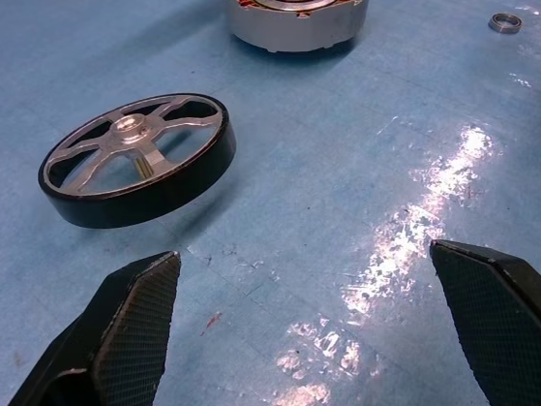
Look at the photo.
Operator: Depth to the rotor near (138, 157), please. Answer in cm.
Robot: 15.1
Operator: Depth to the spot at (416, 367), please. Answer in cm.
Robot: 12.9
Operator: Depth to the spot at (475, 347), please. Answer in cm.
Robot: 8.4
Operator: Depth to the spot at (208, 274), please. Answer in cm.
Robot: 15.3
Operator: Depth to the spot at (367, 331), please. Answer in cm.
Robot: 13.7
